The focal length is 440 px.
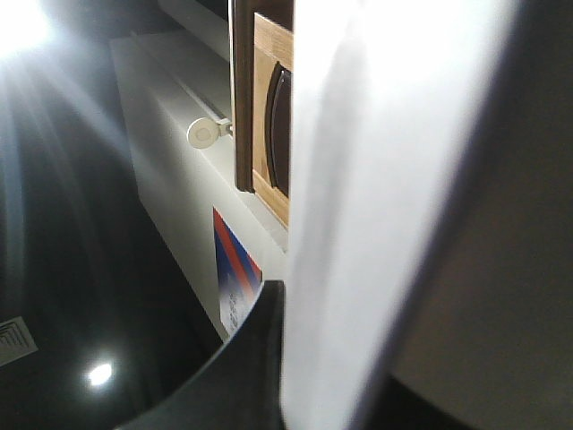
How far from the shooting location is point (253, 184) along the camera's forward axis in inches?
40.73

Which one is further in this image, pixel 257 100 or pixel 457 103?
pixel 257 100

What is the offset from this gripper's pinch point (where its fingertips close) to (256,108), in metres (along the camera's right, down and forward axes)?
(-0.062, -0.219, 0.782)

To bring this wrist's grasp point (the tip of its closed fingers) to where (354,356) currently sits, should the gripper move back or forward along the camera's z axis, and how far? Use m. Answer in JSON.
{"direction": "back", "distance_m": 0.043}

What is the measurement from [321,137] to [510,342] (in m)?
0.051

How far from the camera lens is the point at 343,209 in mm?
59

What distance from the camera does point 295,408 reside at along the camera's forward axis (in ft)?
0.240

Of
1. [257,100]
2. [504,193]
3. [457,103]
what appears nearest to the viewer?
[457,103]

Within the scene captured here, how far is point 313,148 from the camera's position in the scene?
0.065 m

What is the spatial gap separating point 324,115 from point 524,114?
0.024 m

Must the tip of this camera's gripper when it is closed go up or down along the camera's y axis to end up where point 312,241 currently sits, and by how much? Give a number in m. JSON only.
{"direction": "up", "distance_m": 0.024}

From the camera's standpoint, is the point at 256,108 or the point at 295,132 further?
the point at 256,108

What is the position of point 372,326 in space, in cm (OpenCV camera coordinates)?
(1.1, 1.6, 5.8)

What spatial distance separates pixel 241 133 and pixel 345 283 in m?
0.904

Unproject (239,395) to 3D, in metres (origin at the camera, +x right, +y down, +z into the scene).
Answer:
(-0.007, 0.029, 0.066)

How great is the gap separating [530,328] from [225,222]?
1.165 m

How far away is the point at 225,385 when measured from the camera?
0.227 ft

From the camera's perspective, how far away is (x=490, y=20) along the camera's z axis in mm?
39

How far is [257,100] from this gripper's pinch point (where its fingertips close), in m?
0.798

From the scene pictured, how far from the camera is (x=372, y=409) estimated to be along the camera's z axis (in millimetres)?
63

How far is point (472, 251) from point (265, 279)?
1.051 m

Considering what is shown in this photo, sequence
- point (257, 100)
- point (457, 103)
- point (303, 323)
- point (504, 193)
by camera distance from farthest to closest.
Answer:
point (257, 100), point (303, 323), point (504, 193), point (457, 103)

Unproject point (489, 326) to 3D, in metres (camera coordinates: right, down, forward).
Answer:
(0.034, 0.021, 0.075)

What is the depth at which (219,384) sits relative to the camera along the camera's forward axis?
2.74 inches

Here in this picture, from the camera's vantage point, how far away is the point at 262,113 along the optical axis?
900 millimetres
